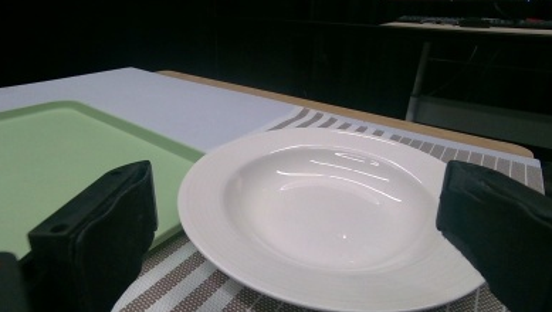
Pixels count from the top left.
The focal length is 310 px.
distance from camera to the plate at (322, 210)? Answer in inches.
Roughly 9.7 inches.

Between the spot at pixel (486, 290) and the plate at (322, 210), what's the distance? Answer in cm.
Roughly 11.3 centimetres.

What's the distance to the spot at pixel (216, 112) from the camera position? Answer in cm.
Roughly 46.8 centimetres.

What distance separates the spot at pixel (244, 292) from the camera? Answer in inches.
Roughly 7.1 inches.

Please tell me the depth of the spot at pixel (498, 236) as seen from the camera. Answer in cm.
Roughly 7.3 centimetres.

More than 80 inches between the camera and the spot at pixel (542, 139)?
Nope.

